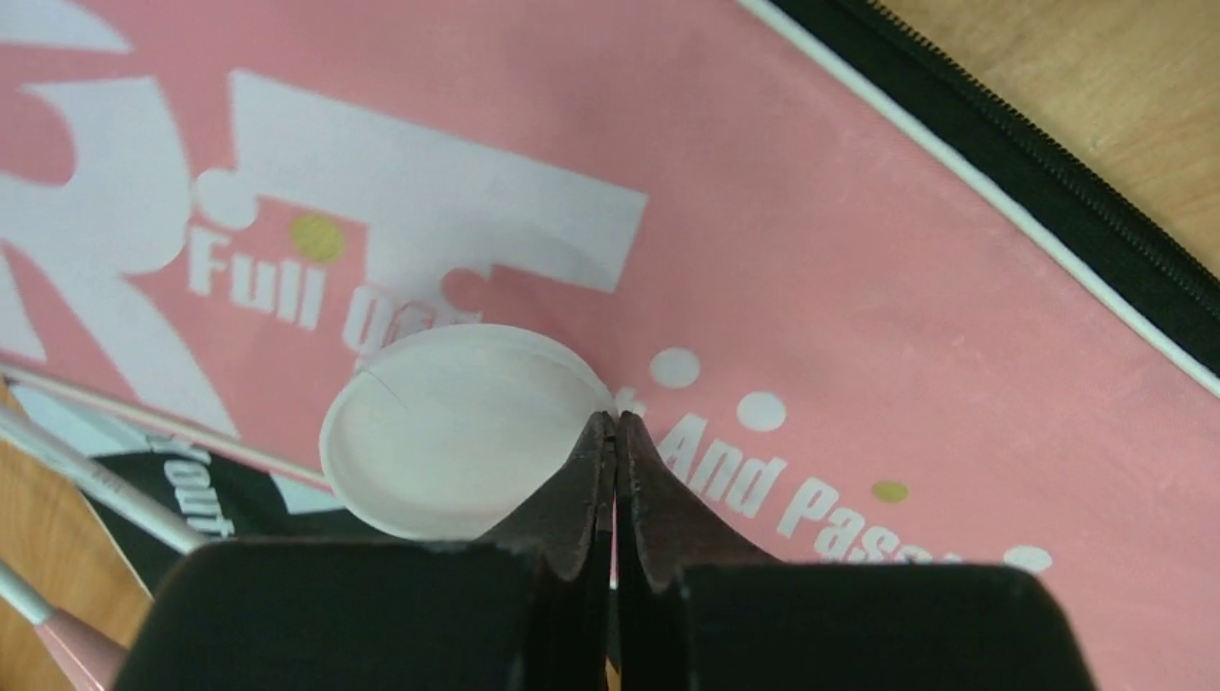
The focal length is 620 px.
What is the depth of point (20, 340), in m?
0.17
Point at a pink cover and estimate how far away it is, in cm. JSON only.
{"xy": [315, 179], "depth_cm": 12.6}
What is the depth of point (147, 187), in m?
0.13
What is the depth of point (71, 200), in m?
0.14
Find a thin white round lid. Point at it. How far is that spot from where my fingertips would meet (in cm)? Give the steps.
Where the fingertips would meet: at (615, 424), depth ≈ 14.9 cm
Thin white round lid: at (459, 413), depth ≈ 13.4 cm
Ahead = object depth - fingertip depth = 13.4 - 14.9 = -1.5 cm
Right of the fingertips ≈ -3.3 cm
Down from the fingertips ≈ -0.4 cm
Total distance = sqrt(ahead^2 + right^2 + down^2) = sqrt((-1.5)^2 + (-3.3)^2 + (-0.4)^2) = 3.6 cm
